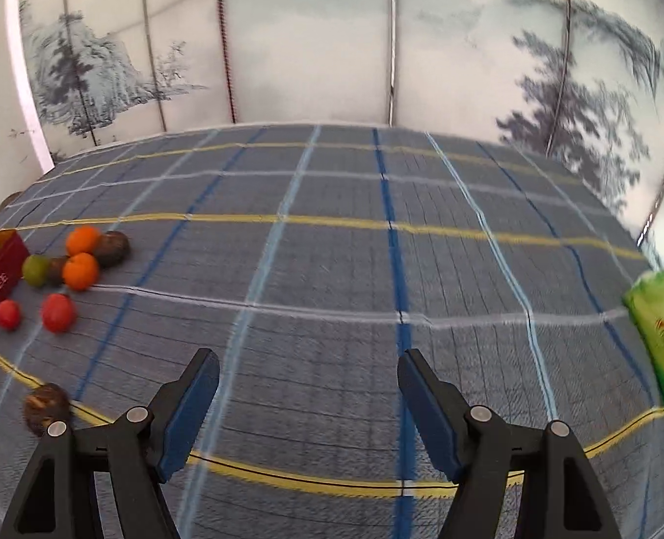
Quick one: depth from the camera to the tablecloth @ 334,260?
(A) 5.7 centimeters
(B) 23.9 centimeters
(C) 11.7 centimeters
B
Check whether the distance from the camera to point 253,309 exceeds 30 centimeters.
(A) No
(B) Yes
A
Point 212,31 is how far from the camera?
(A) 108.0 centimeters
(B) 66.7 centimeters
B
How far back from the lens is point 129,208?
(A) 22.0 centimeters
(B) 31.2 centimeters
B
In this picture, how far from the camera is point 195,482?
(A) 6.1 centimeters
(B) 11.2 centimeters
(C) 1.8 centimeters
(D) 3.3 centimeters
B
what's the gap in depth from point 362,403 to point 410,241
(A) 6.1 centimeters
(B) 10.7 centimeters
B
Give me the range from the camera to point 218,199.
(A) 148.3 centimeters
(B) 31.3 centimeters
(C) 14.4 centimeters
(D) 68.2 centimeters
B
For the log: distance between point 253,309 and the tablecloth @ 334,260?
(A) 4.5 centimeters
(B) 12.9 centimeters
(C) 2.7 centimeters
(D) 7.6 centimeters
D
